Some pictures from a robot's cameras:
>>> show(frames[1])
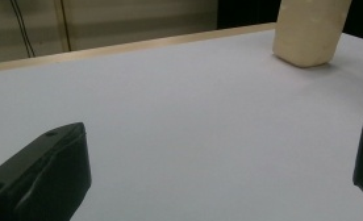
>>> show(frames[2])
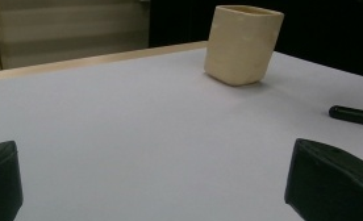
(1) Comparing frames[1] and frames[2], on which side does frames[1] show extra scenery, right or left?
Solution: Left
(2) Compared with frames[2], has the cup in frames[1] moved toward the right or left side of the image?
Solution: Right
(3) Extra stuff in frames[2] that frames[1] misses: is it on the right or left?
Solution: Right
